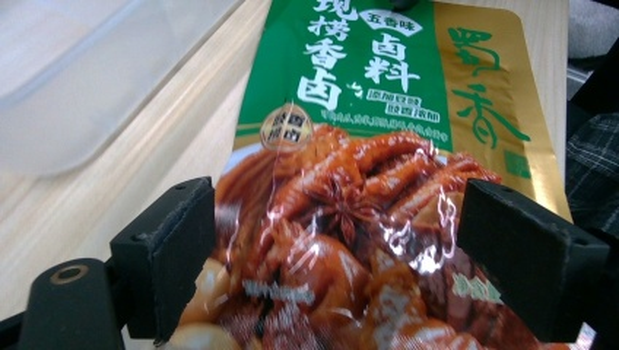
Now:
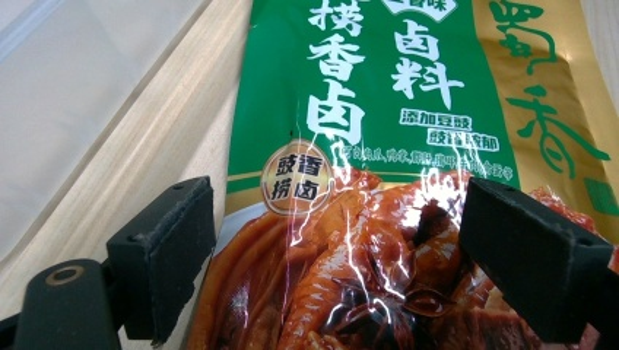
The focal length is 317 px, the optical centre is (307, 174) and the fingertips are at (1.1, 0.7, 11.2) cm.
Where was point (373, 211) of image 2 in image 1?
[339, 153]
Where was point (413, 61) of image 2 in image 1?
[383, 60]
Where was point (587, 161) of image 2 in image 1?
[510, 139]
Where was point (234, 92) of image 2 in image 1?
[248, 72]
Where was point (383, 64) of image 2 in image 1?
[359, 60]
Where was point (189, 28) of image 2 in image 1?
[220, 25]
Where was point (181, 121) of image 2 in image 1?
[209, 88]
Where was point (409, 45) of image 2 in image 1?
[382, 49]
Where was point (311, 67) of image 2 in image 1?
[305, 59]
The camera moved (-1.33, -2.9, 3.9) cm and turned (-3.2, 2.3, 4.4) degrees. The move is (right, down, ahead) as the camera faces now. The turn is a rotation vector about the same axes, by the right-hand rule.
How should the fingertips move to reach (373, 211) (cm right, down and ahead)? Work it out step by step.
Match in image 1: (339, 153)
Lens distortion: small
With the camera's turn undone = (339, 153) rotated by (3.2, -2.3, -4.4) degrees = (324, 133)
Parallax in y = 133 - 211 = -78 px
Pixels from centre = 133 - 174 = -41 px
Depth = (focal length * move down - pixels from centre * move ahead) / parallax = (317 * (-2.9) - (-41) * 3.9) / (-78) = (-919.3 - (-159.9)) / (-78) = -759.4 / (-78) = 9.7 cm
Right of the camera = (x - centre x) * depth / focal length = (373 - 307) * 9.7 / 317 = 2.0 cm
Down from the camera = (y - centre y) * depth / focal length = (211 - 174) * 9.7 / 317 = 1.1 cm
Offset = (right, down, depth) - fingertips = (2.0, 1.1, 9.7) - (1.1, 0.7, 11.2) = (0.9, 0.4, -1.5) cm
Between the fingers? yes
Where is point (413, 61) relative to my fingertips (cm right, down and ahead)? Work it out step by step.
Match in image 1: (383, 60)
Lens distortion: small
With the camera's turn undone = (383, 60) rotated by (3.2, -2.3, -4.4) degrees = (361, 35)
Parallax in x = 361 - 413 = -52 px
Pixels from centre = 361 - 307 = 54 px
Depth = (focal length * move right - pixels from centre * move ahead) / parallax = (317 * (-1.33) - 54 * 3.9) / (-52) = (-421.61 - 210.6) / (-52) = -632.21 / (-52) = 12.2 cm
Right of the camera = (x - centre x) * depth / focal length = (413 - 307) * 12.2 / 317 = 4.1 cm
Down from the camera = (y - centre y) * depth / focal length = (61 - 174) * 12.2 / 317 = -4.3 cm
Offset = (right, down, depth) - fingertips = (4.1, -4.3, 12.2) - (1.1, 0.7, 11.2) = (3.0, -5.0, 1.0) cm
Between the fingers? no
